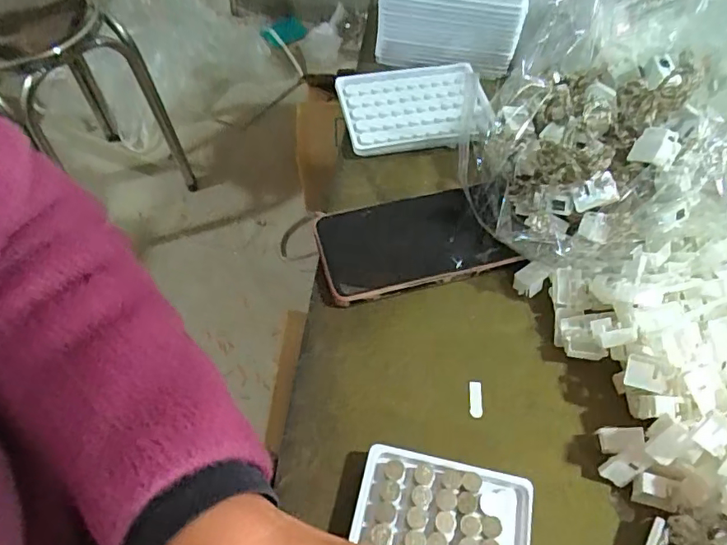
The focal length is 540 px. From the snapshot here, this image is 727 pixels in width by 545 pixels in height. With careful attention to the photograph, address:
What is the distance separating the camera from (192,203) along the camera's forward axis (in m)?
1.359

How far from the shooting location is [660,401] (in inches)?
11.98

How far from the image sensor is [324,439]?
330 mm

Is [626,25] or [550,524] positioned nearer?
[550,524]

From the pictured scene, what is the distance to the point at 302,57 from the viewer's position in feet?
5.423

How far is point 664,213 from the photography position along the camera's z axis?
1.157ft

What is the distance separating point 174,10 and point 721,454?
1593 mm

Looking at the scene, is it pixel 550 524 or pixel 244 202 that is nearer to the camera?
pixel 550 524

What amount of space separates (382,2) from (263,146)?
3.181ft

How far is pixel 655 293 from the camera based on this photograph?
13.18 inches

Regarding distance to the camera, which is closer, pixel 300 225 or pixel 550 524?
pixel 550 524

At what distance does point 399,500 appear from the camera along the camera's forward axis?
29.8cm

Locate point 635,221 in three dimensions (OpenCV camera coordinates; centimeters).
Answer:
(18.1, -3.4, 34.9)

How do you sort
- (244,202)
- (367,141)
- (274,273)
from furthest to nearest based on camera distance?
(244,202), (274,273), (367,141)

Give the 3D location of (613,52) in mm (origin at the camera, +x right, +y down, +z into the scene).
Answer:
(239, -210, 502)

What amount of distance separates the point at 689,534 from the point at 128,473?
0.952 feet

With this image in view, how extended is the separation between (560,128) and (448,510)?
0.885ft

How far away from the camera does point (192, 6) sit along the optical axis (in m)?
1.452

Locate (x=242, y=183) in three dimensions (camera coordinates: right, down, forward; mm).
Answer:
(-316, -234, 1421)

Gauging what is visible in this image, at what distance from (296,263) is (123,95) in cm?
61.4

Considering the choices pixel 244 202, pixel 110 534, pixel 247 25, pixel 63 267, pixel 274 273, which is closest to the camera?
pixel 110 534

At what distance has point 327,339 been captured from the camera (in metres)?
0.365
